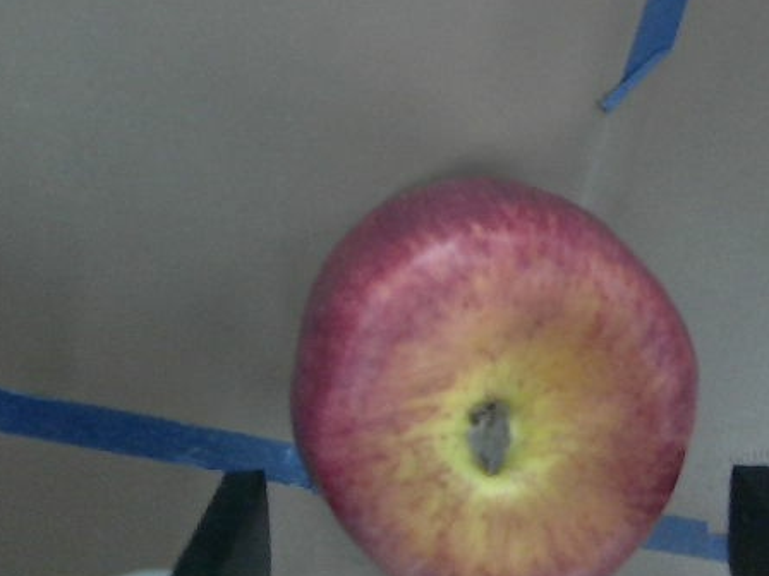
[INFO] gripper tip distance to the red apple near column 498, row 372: 0.039 m
